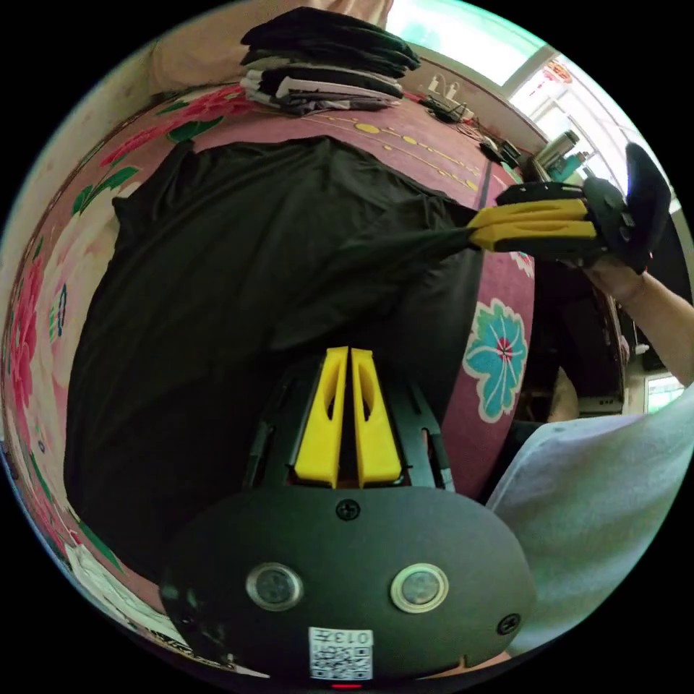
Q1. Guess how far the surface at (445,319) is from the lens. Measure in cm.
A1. 23.4 centimetres, roughly.

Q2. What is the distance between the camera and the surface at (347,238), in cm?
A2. The depth is 22.5 centimetres.

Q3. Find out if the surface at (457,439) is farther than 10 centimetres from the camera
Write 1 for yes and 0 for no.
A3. 1

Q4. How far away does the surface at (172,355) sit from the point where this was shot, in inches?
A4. The camera is 6.3 inches from the surface at (172,355).

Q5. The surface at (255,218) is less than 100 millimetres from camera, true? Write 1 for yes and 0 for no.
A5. 0

